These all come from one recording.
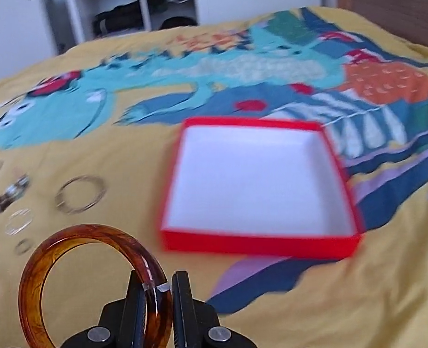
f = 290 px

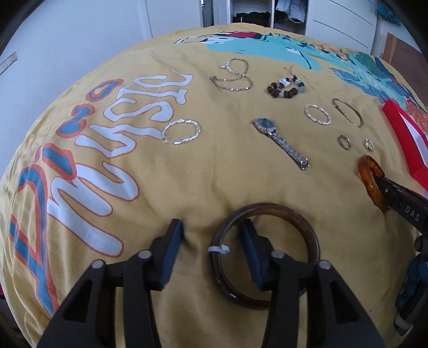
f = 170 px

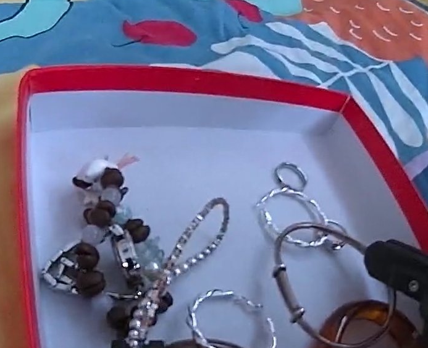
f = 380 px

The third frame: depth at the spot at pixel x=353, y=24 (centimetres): 45.8
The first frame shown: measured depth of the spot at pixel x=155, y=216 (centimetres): 32.2
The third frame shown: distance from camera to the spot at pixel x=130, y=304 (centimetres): 13.0
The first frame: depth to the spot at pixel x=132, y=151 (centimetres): 42.8
